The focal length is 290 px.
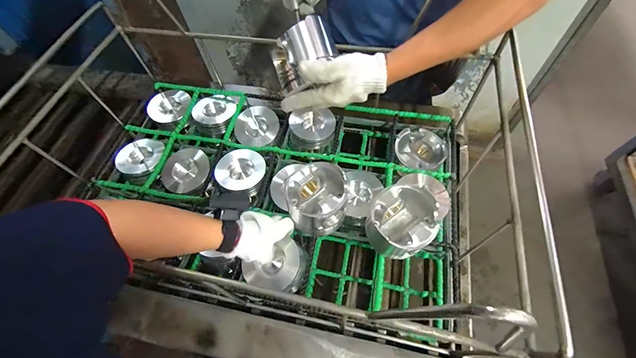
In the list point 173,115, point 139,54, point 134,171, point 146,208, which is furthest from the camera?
point 139,54

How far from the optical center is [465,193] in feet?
2.273

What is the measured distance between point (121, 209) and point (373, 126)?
59.6 centimetres

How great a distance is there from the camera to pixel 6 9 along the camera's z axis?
0.728 m

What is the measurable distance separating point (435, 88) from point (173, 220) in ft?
2.141

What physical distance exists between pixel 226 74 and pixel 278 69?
41.42 inches

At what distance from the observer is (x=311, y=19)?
0.477 meters

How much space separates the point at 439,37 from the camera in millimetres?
435

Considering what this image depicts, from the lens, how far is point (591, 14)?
94.3cm

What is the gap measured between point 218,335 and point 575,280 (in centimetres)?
134.0

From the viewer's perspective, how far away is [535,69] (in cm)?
109.8

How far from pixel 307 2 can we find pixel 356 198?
0.410 m

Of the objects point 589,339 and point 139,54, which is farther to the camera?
point 589,339

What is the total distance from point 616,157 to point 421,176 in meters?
1.244

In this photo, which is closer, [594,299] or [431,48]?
[431,48]

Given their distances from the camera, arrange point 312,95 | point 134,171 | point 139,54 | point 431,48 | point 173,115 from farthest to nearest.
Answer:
1. point 139,54
2. point 173,115
3. point 134,171
4. point 312,95
5. point 431,48

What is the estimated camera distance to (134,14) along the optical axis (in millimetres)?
810

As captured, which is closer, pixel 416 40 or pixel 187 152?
pixel 416 40

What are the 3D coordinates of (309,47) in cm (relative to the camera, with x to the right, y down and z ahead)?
(-1.3, -21.3, 47.8)

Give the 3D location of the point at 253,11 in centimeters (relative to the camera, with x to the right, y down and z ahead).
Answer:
(-25.3, -65.9, 115.5)

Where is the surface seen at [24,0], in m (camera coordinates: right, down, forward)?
(-0.715, -0.435, 0.715)

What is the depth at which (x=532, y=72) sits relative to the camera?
1.109m

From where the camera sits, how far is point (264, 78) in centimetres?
139.1
